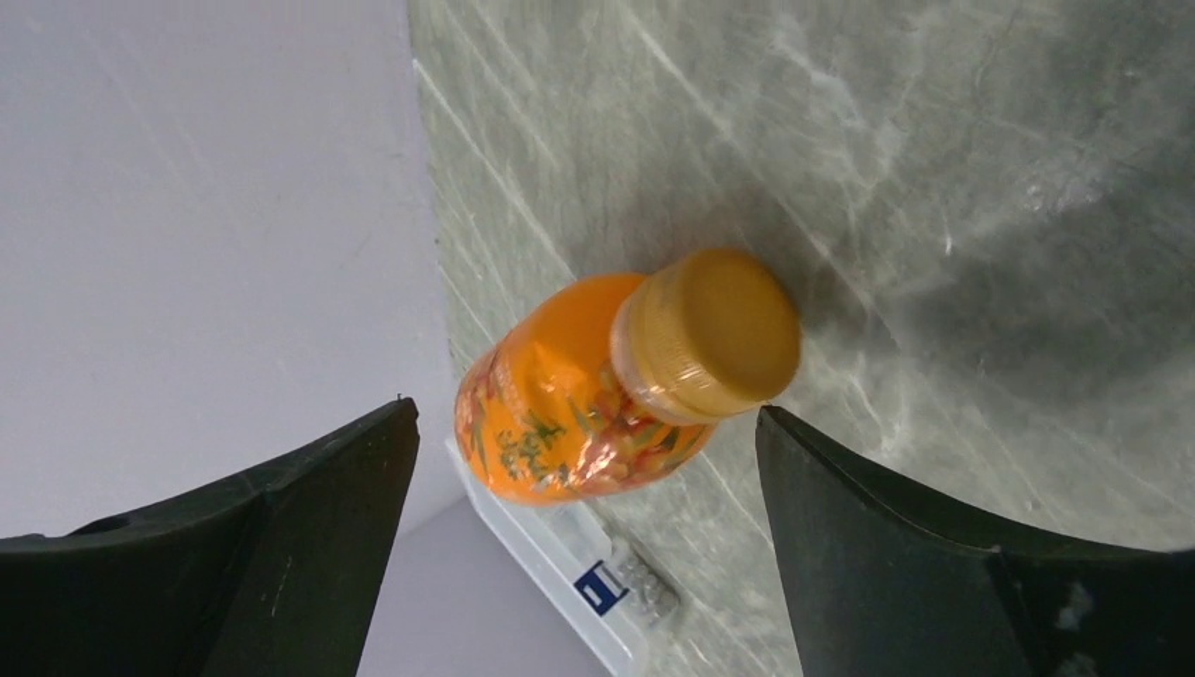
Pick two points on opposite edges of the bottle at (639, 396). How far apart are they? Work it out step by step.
Physical size ≈ 5.9 cm
Opposite edges: (562, 291), (686, 460)
Size in the image = √((686 - 562)² + (460 - 291)²) = 210 px
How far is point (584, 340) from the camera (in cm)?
16.1
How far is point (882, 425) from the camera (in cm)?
15.6
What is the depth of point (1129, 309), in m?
0.097
